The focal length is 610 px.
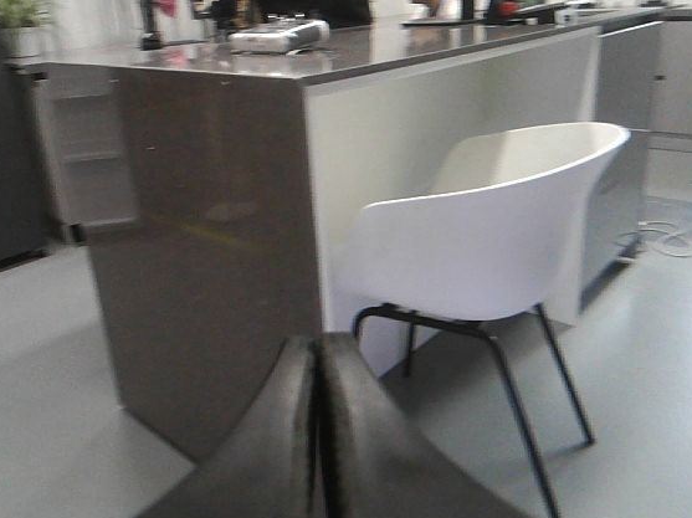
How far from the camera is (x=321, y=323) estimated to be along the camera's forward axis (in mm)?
1010

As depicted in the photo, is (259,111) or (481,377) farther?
(481,377)

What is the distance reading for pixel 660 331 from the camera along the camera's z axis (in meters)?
1.96

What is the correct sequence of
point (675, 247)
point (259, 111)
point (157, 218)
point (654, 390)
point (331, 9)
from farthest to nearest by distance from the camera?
point (675, 247), point (331, 9), point (654, 390), point (157, 218), point (259, 111)

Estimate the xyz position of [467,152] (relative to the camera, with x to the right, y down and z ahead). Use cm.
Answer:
(29.4, -25.9, 149.4)

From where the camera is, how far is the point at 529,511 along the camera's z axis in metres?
1.33

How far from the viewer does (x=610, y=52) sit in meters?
1.77

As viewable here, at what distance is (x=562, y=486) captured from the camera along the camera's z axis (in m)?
1.39

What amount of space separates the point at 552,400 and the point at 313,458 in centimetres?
169.4

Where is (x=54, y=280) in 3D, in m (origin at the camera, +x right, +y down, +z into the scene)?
(-1.170, 0.085, 2.431)

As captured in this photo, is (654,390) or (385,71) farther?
(654,390)

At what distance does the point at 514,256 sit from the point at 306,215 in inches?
14.79

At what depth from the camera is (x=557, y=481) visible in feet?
4.61

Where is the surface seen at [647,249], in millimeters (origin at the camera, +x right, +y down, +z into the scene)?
(1195, -43, 2524)

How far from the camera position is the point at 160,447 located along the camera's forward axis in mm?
1504

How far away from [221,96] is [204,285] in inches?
15.44

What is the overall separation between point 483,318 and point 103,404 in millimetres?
1086

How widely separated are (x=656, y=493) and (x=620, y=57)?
1197 mm

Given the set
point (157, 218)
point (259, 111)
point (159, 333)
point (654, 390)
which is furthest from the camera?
point (654, 390)

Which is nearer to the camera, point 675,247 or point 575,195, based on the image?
point 575,195

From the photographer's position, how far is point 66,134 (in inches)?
51.81

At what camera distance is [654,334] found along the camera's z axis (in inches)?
76.15

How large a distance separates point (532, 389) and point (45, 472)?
1.24 metres
